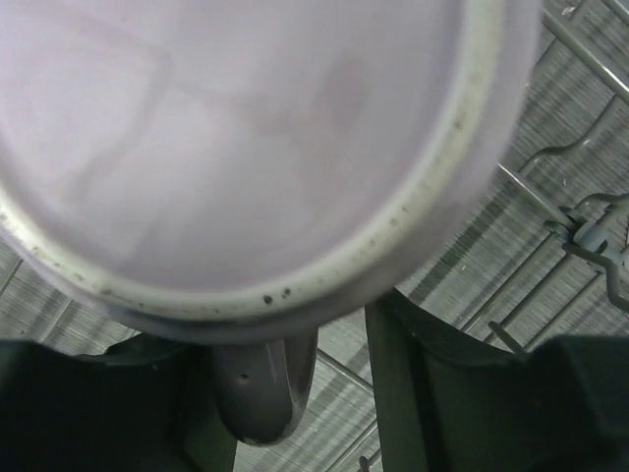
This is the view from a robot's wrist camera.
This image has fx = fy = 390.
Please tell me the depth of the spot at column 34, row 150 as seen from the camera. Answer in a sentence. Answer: Along the camera's viewing axis, the spot at column 34, row 150 is 63 millimetres out.
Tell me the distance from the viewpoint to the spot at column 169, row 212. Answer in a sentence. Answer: The z-distance from the camera to the spot at column 169, row 212 is 62 millimetres.
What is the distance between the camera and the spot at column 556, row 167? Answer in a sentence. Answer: The spot at column 556, row 167 appears at a camera distance of 182 millimetres.
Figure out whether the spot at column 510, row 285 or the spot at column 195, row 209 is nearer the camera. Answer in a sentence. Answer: Comparing how far the spot at column 195, row 209 and the spot at column 510, row 285 are from the camera, the nearer is the spot at column 195, row 209.
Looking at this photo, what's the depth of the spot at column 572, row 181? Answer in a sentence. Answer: The spot at column 572, row 181 has a depth from the camera of 183 millimetres.
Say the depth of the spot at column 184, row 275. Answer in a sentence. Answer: The spot at column 184, row 275 has a depth from the camera of 61 millimetres.
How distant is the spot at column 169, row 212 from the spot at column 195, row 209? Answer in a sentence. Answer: The vector from the spot at column 195, row 209 to the spot at column 169, row 212 has a length of 4 millimetres.
